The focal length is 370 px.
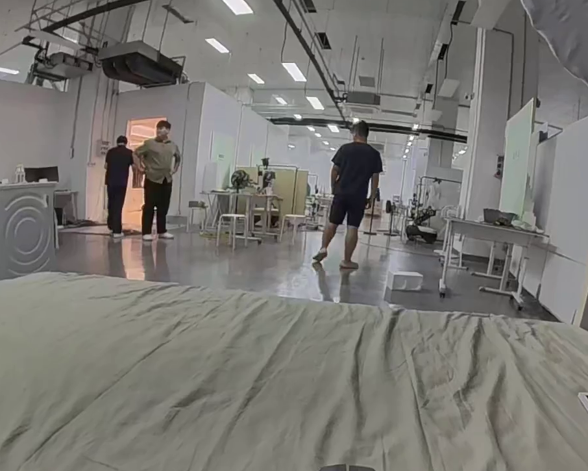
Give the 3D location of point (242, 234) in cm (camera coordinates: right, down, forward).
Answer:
(-84.4, -2.4, 603.8)

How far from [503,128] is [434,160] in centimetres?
193.0

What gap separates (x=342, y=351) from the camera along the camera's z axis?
0.683m

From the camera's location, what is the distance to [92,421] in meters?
0.400

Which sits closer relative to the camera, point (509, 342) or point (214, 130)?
point (509, 342)

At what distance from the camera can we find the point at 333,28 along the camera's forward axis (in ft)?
23.376

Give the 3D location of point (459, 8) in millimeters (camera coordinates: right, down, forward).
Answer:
(2711, -4262, 5487)

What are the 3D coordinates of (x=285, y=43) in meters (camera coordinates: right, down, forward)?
(-0.283, -4.019, 7.192)

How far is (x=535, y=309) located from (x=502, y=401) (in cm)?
305.7

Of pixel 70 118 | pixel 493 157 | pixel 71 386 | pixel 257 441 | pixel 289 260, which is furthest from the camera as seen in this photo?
pixel 70 118

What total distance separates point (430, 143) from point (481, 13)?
3.365m

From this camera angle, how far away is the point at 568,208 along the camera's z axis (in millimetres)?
2597

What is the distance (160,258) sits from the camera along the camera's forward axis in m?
4.399

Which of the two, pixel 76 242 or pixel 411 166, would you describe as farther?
pixel 411 166

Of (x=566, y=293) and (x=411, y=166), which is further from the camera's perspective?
(x=411, y=166)

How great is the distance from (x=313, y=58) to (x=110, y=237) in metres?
5.102

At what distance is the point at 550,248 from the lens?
2.879 metres

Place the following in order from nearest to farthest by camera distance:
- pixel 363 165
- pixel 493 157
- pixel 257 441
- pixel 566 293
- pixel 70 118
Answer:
pixel 257 441 → pixel 566 293 → pixel 363 165 → pixel 493 157 → pixel 70 118

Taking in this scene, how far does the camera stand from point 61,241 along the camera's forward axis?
5513mm

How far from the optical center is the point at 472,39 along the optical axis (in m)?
5.931

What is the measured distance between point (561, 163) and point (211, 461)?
12.345ft

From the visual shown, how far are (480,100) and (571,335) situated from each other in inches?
225.30

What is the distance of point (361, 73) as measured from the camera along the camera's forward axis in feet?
25.846
